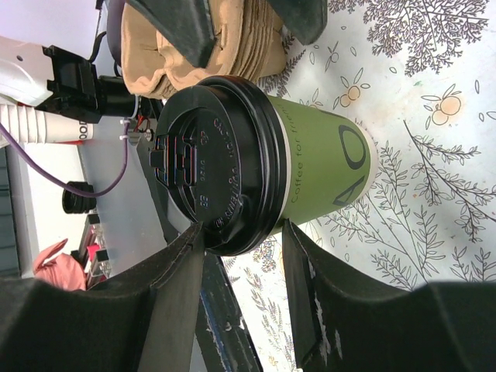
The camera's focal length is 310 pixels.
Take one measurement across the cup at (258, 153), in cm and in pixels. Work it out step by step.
Real span ~ 7.1 cm
Opposite edges: (222, 76), (289, 218)
Span in pixels = sqrt((289 - 222)**2 + (218 - 76)**2) = 157 px
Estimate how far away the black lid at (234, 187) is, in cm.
14.1
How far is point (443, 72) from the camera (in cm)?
16.5
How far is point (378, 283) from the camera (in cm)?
7.7
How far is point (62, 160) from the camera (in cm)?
109.7
